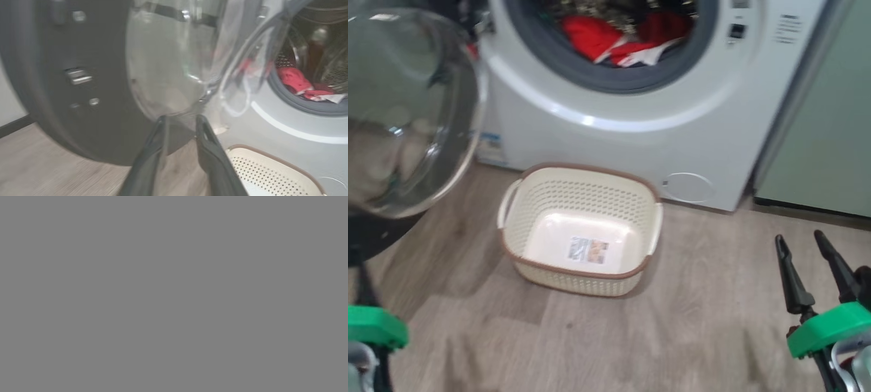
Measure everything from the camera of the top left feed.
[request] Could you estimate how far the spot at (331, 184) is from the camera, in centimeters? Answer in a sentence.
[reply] The range from the camera to the spot at (331, 184) is 50.0cm.
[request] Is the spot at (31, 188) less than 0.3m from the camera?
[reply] no
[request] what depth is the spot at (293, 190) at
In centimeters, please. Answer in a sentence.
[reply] The range from the camera to the spot at (293, 190) is 51.7cm.
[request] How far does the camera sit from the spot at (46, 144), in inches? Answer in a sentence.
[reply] The spot at (46, 144) sits 26.8in from the camera.
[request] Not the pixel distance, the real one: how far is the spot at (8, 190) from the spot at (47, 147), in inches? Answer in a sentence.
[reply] Measured point to point, the spot at (8, 190) and the spot at (47, 147) are 7.1in apart.
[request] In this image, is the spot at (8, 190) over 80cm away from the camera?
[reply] no
